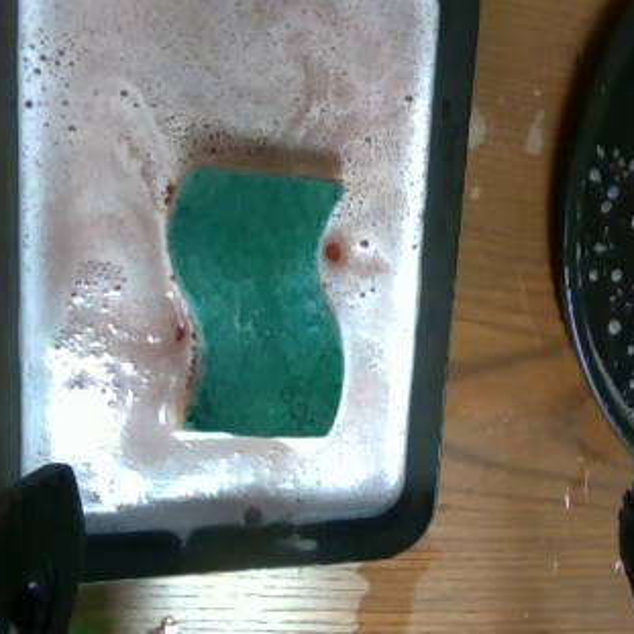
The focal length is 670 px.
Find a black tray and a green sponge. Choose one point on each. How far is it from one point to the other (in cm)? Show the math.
Black tray: pixel (223, 549), depth: about 29.9 cm
Green sponge: pixel (247, 227), depth: about 27.2 cm
Gap in the image plane: about 14.5 cm
Depth gap = 29.9 - 27.2 = 2.7 cm
Distance = sqrt(gap in the image plane^2 + depth gap^2) = sqrt(14.5^2 + 2.7^2) = 14.7 cm
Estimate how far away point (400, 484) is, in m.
0.323
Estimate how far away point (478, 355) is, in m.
0.340
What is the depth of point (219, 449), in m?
0.304
